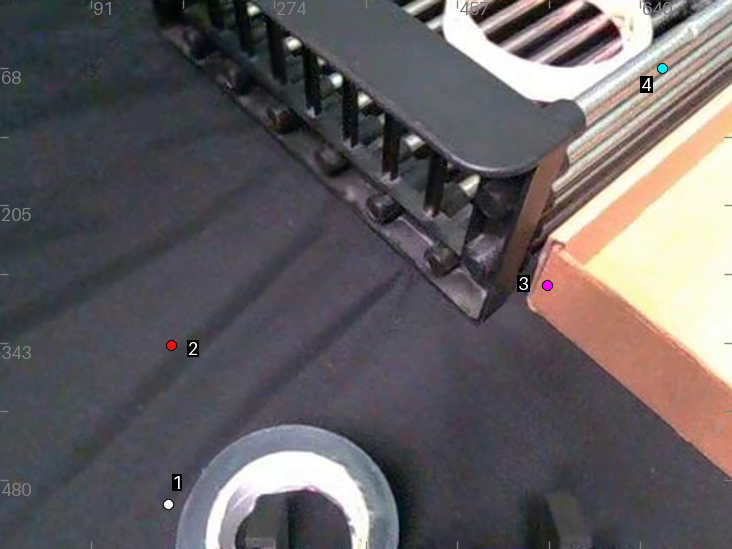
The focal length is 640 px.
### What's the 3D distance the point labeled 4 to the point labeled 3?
7.8cm

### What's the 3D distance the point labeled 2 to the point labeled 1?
5.7cm

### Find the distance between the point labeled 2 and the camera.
22.7cm

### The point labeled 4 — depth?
20.3cm

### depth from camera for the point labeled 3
21.8cm

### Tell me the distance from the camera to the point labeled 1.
19.4cm

